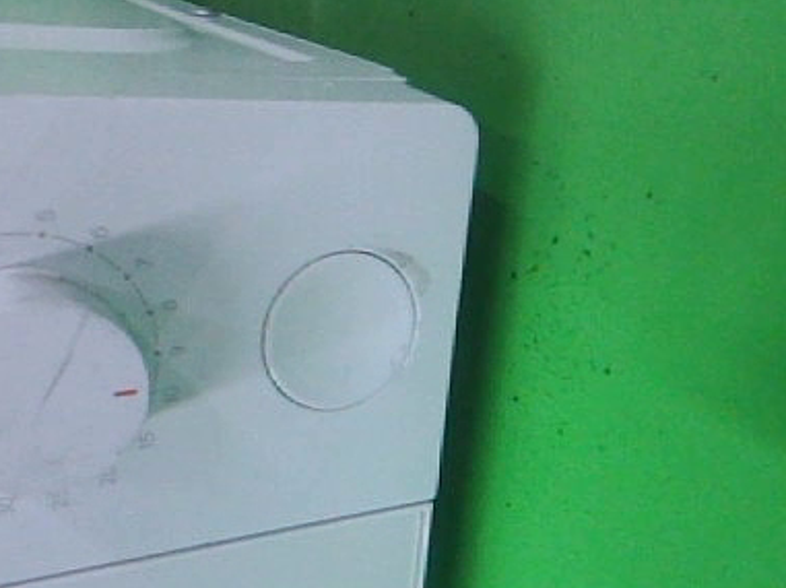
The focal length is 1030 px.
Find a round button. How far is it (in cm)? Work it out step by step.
Location: (339, 331)
Opposite edges: (280, 389), (399, 271)
Span in pixels = sqrt((399 - 280)^2 + (389 - 271)^2) = 168 px
True span ≈ 3.5 cm
Distance from the camera = focal length * true span / span in pixels = 1030 * 3.5 / 168 = 21.5 cm
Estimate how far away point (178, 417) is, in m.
0.206
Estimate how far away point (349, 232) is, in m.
0.207
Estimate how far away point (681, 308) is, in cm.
18.5
